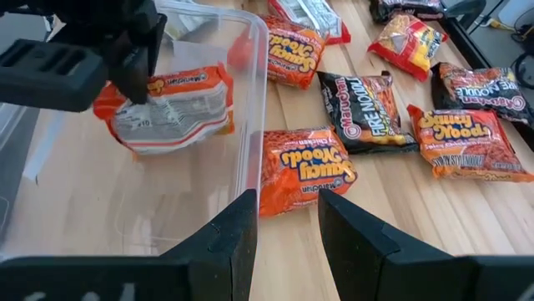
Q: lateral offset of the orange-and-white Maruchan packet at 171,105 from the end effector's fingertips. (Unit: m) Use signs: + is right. -0.101
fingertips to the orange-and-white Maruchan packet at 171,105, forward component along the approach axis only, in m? 0.163
